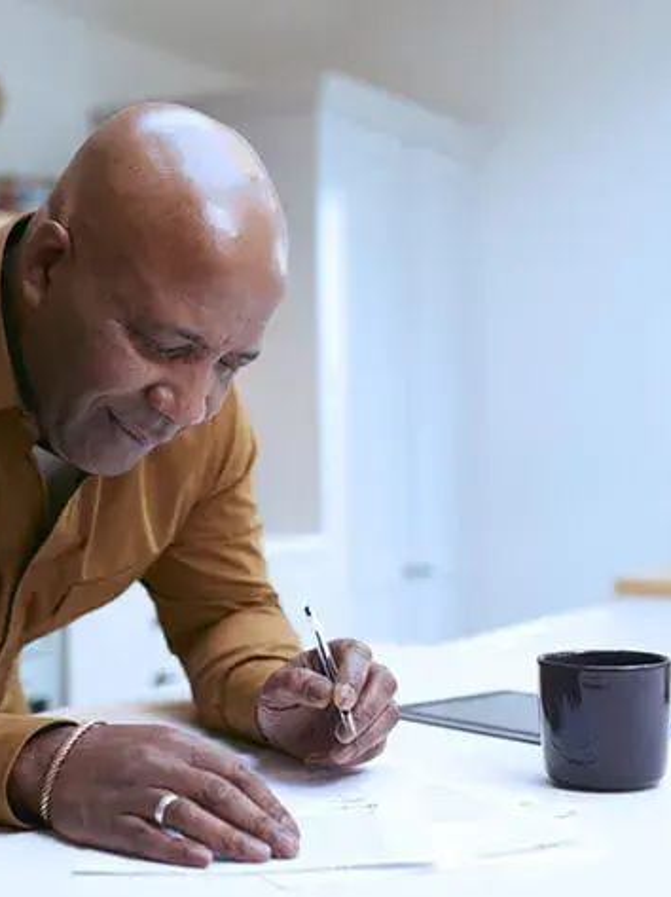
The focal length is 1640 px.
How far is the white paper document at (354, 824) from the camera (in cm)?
103.7
